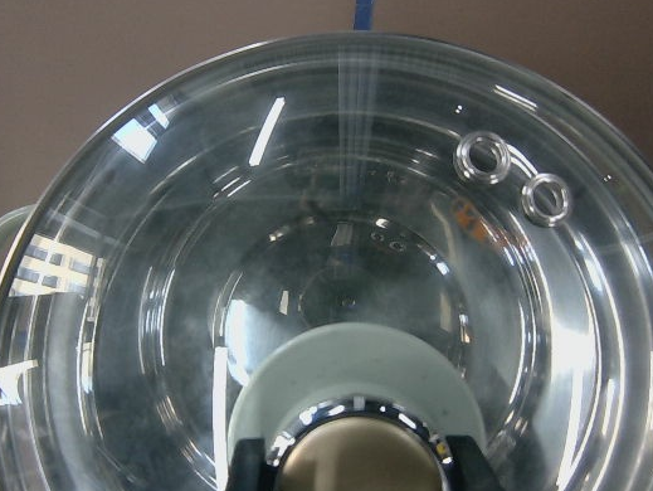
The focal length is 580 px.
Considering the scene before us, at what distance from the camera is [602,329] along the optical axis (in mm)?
226

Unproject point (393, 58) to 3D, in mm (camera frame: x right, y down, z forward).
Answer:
(23, -65, 203)

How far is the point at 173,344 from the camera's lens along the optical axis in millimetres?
277

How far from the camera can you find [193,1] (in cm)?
33.9

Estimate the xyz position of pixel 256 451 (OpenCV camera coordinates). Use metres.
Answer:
(-0.018, 0.052, 0.145)

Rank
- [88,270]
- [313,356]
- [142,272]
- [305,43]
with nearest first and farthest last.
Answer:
[313,356], [305,43], [88,270], [142,272]

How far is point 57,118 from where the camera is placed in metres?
0.345

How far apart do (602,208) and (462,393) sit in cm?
8.8

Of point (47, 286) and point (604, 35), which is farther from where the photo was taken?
point (604, 35)

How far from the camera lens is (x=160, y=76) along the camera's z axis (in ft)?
1.125

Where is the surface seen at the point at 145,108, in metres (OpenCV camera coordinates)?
(-0.060, -0.045, 0.193)

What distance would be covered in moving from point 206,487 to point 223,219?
5.04 inches

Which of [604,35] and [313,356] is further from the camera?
[604,35]

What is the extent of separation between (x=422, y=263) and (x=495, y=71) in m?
0.118

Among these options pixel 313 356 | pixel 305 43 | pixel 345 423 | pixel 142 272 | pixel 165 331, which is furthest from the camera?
pixel 165 331

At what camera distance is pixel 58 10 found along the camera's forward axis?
1.121 ft

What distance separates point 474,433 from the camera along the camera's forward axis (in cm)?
16.2

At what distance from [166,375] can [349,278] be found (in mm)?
101

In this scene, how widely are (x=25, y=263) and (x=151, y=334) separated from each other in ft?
0.276

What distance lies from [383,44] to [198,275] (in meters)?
0.142

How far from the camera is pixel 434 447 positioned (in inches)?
5.48

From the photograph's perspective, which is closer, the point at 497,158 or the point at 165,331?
the point at 497,158

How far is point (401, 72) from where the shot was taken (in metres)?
0.209
